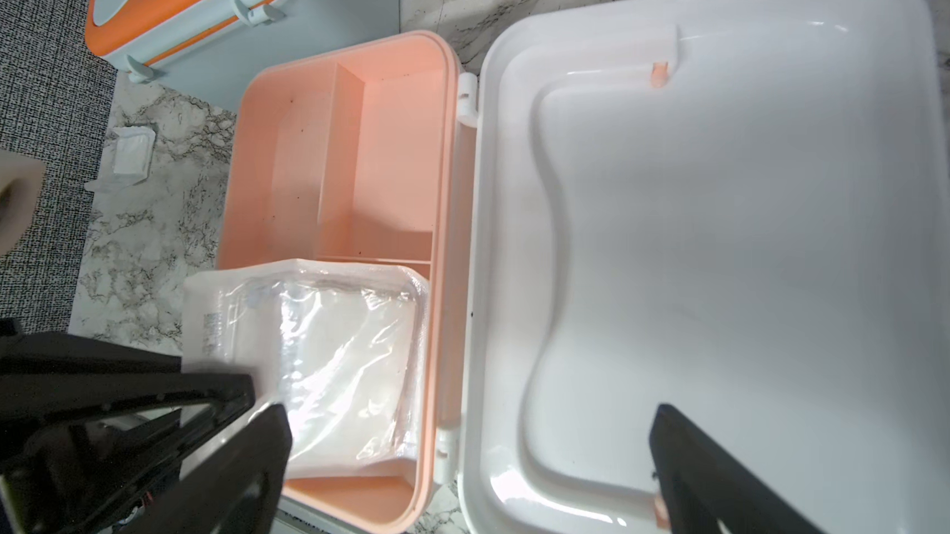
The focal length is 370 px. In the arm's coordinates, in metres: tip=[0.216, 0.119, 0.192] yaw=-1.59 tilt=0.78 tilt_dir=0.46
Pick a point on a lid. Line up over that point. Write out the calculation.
Lid: at (713, 252)
Where the gripper would land: (548, 376)
Error right in the picture ≈ 0.070 m
Error up in the picture ≈ 0.051 m
Picture right, in the arm's axes = (cos(yaw), sin(yaw)) = (cos(-1.59), sin(-1.59)) = (-0.019, -1.000)
Picture up, in the arm's axes = (-sin(yaw), cos(yaw)) = (1.000, -0.019)
Move = error right * picture right + error up * picture up = 0.070 * (-0.019, -1.000) + 0.051 * (1.000, -0.019) = (0.050, -0.071) m
New position = tip + move = (0.216, 0.119) + (0.050, -0.071) = (0.266, 0.048) m
Distance to move = sqrt(0.050^2 + (-0.071)^2) = 0.087 m
Lined up to begin with (within 0.02 m)? 0.087 >= 0.02, so no
